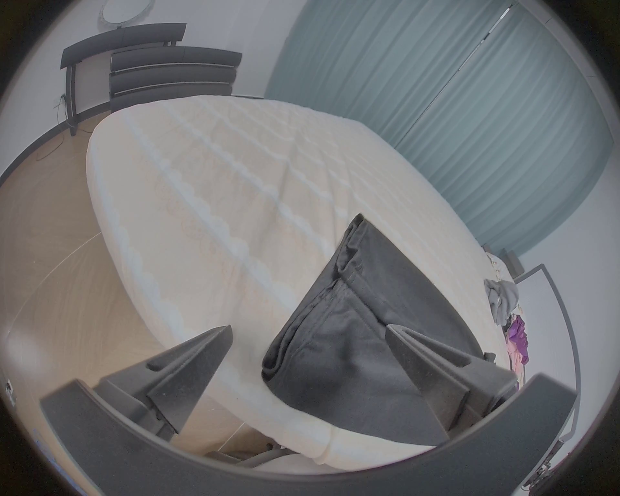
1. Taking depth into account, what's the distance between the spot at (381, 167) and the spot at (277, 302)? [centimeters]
Close to 54.4 centimeters.
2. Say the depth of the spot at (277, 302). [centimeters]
Approximately 13.1 centimeters.
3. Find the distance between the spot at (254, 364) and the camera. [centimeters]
Estimated at 10.0 centimeters.
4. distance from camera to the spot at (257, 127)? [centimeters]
I'd say 27.5 centimeters.
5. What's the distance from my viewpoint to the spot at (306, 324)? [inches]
I'd say 4.7 inches.
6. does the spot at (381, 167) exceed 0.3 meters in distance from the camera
Yes
